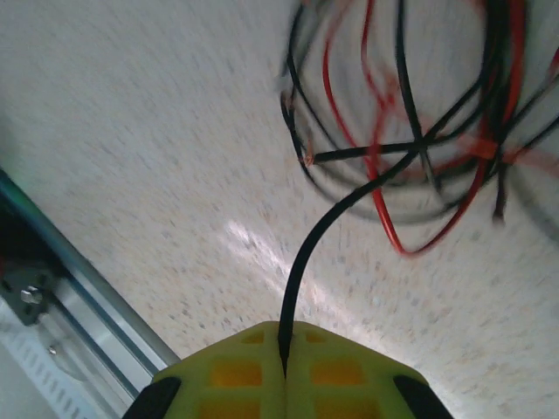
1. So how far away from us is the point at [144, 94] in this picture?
~25.1cm.
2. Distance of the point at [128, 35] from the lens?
~25.5cm.
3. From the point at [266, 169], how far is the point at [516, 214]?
~13.7cm.
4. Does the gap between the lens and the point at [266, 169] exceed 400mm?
No.
